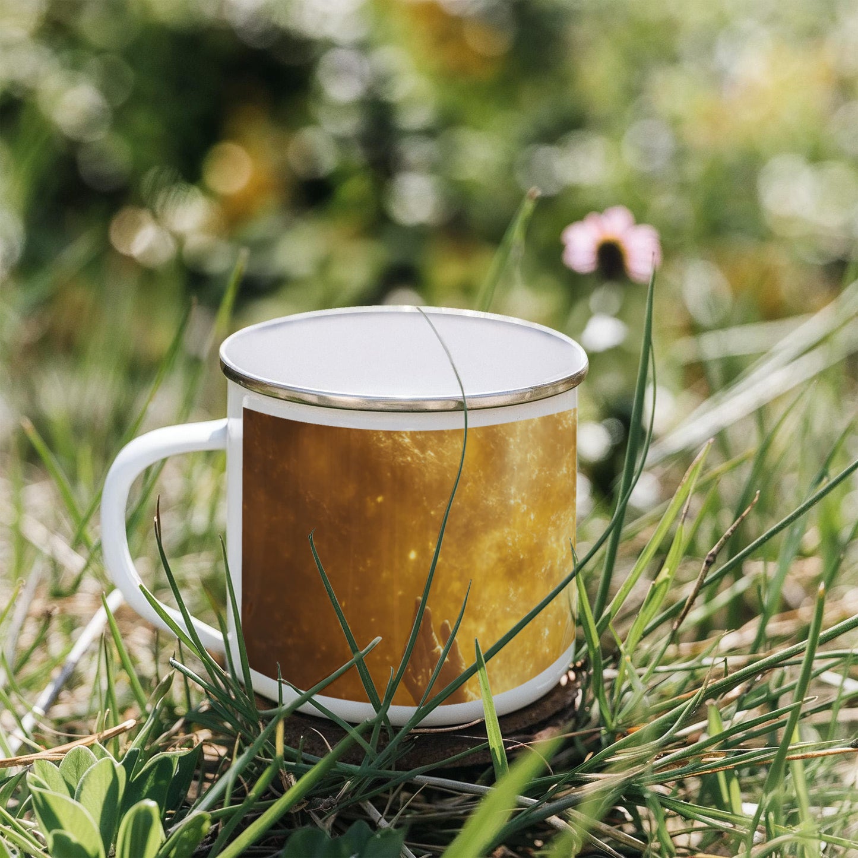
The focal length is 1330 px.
### What's the distance to the mug handle located at x=119, y=505 from the camera position?
Approximately 317 millimetres

### What's the distance to the mug rim located at x=410, y=400 from the camera position?
Approximately 291 millimetres

### What's the distance to the white enamel mug located at x=386, y=502 from the camera position?
Approximately 296 millimetres

### What's the distance to the blade of grass located at x=435, y=554 from the camera position?
Approximately 284 millimetres

